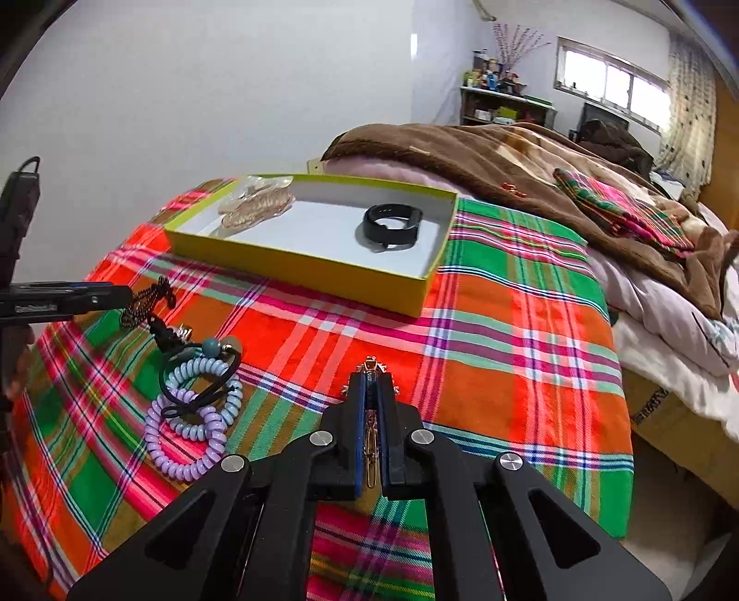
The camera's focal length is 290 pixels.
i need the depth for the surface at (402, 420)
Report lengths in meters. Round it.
0.09 meters from the camera.
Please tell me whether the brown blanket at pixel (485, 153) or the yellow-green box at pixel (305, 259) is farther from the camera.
The brown blanket.
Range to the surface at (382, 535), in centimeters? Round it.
Approximately 10 centimeters.
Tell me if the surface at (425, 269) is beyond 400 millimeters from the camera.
No
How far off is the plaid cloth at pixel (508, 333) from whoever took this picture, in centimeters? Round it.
The camera is 17 centimeters from the plaid cloth at pixel (508, 333).
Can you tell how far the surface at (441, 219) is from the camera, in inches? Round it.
Depth: 11 inches.
